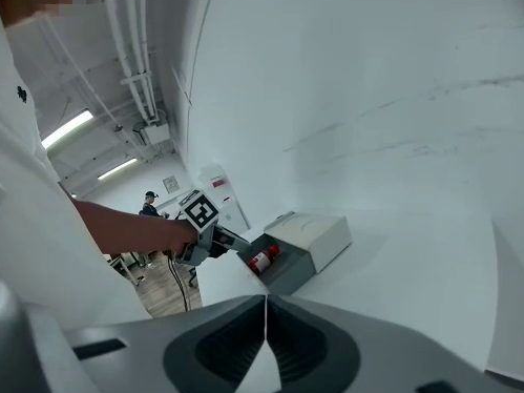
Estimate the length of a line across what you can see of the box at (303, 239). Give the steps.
Actual span ≈ 23.4 cm
Opposite edges: (258, 279), (329, 217)
Apparent span = √((329 − 258)² + (279 − 217)²) = 94 px
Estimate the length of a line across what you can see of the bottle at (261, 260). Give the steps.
Actual span ≈ 9.5 cm
Opposite edges: (252, 270), (277, 246)
Apparent span = √((277 − 252)² + (270 − 246)²) = 35 px
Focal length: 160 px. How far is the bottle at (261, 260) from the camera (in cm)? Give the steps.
Distance = focal length × actual span / apparent span = 160 × 9.5 / 35 = 43.4 cm
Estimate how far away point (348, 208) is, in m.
0.540
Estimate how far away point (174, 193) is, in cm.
431.0
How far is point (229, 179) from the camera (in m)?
1.486
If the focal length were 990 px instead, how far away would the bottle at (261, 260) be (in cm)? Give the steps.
Distance = focal length × actual span / apparent span = 990 × 9.5 / 35 = 268.7 cm
